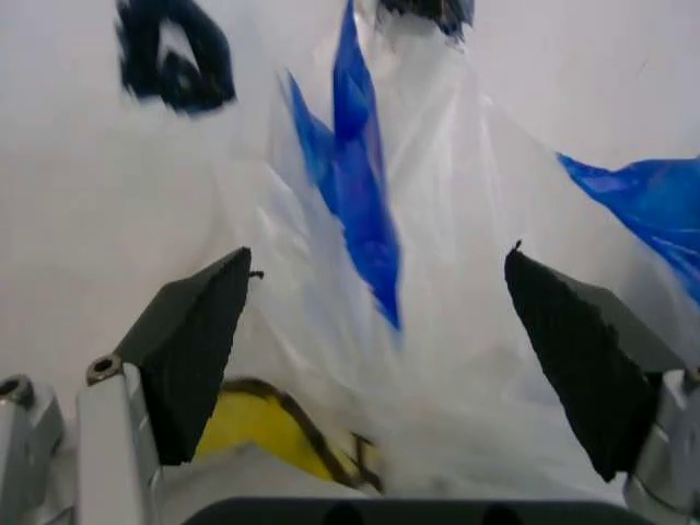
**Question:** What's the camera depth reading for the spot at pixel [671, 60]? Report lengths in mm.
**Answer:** 353 millimetres or so.

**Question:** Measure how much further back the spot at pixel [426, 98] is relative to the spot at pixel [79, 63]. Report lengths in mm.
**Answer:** 91 millimetres more distance.

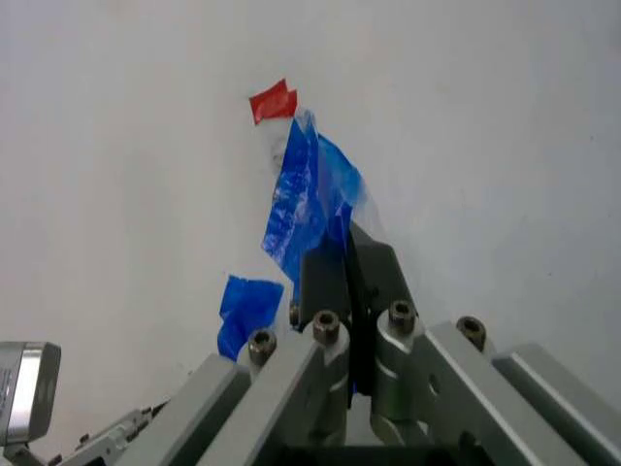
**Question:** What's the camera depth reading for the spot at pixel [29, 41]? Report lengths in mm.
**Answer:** 498 millimetres or so.

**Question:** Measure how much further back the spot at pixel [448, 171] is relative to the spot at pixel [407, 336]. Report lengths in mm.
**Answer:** 219 millimetres more distance.

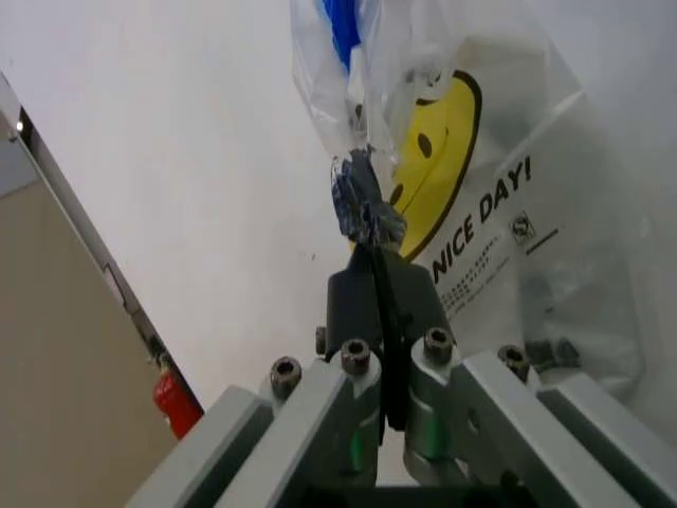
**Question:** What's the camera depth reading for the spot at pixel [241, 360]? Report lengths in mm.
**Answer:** 704 millimetres or so.

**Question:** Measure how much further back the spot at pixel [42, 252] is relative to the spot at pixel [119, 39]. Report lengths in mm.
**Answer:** 1208 millimetres more distance.

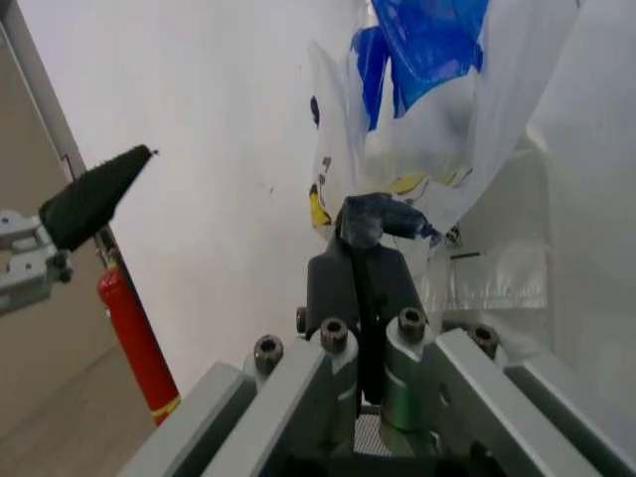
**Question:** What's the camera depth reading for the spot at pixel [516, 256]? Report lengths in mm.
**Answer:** 346 millimetres or so.

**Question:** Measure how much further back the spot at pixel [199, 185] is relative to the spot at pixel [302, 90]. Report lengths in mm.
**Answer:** 162 millimetres more distance.

